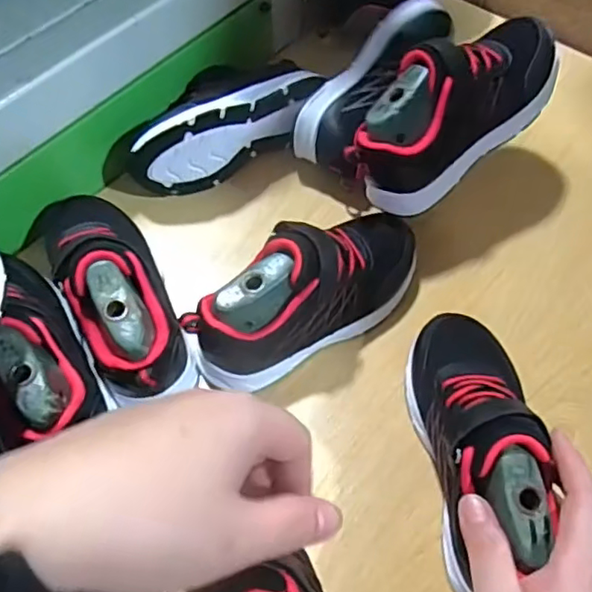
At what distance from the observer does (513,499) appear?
0.325 m

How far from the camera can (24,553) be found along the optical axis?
0.180 metres

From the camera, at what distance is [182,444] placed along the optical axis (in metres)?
0.214

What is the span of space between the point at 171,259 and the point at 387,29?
282mm

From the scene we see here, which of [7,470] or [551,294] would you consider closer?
[7,470]

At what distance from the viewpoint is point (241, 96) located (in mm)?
508

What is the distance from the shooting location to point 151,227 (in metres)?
0.528

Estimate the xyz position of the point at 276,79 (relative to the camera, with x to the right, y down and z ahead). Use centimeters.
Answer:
(-1.7, -19.0, 52.3)

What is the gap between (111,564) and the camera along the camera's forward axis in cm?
19.0

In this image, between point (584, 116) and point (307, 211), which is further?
point (584, 116)

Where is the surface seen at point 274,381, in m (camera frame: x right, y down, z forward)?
(-0.016, 0.064, 0.445)

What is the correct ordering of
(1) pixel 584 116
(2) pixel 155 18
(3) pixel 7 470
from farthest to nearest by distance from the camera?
1. (1) pixel 584 116
2. (2) pixel 155 18
3. (3) pixel 7 470

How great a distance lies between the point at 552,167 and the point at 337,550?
39.2cm

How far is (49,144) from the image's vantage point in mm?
488

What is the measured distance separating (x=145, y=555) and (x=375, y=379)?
0.930 feet

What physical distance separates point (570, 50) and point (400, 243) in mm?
343

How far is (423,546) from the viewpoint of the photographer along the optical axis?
1.281ft

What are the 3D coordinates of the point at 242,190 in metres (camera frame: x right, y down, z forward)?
(-0.050, -0.100, 0.564)

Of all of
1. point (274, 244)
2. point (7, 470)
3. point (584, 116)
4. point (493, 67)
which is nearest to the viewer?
point (7, 470)

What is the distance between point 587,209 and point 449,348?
223 mm

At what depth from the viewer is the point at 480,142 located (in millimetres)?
463

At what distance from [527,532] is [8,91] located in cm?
45.3

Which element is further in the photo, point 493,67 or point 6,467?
point 493,67
